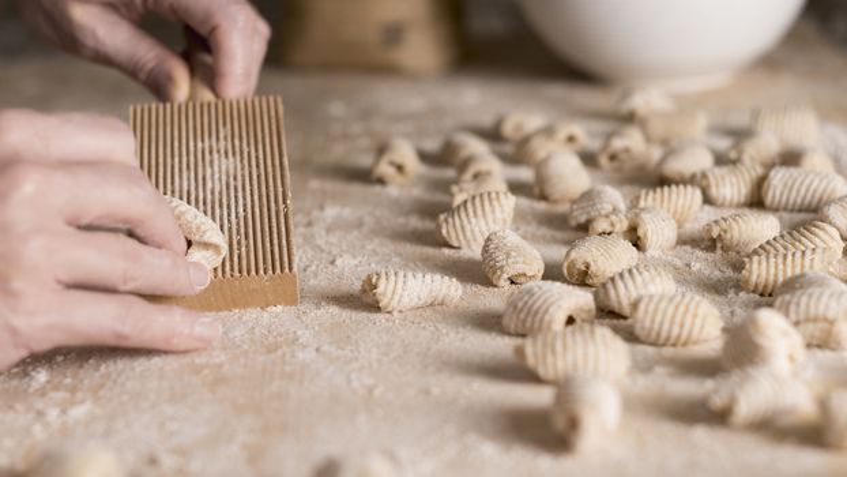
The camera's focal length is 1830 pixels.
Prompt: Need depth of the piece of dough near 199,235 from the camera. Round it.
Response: About 24 inches.

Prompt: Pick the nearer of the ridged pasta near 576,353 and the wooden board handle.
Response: The ridged pasta.

